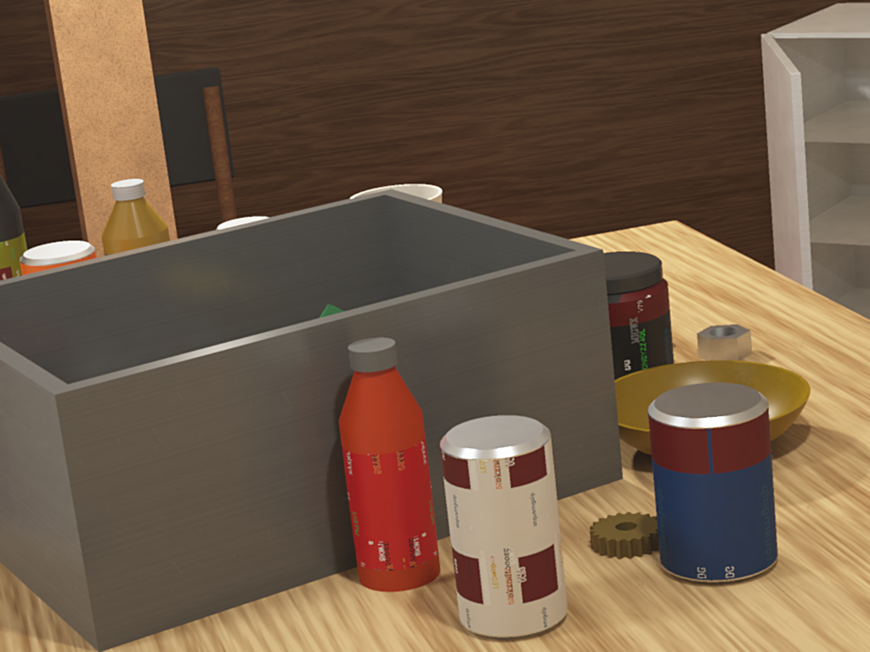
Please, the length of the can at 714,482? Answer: The longest measurement of the can at 714,482 is around 0.13 metres.
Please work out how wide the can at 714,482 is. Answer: In reality, the can at 714,482 is 0.07 metres wide.
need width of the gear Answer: The gear is roughly 0.04 metres across.
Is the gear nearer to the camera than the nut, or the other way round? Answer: For the nut versus the gear, closer to the camera is the gear.
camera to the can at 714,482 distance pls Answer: The depth of the can at 714,482 is 1.21 metres.
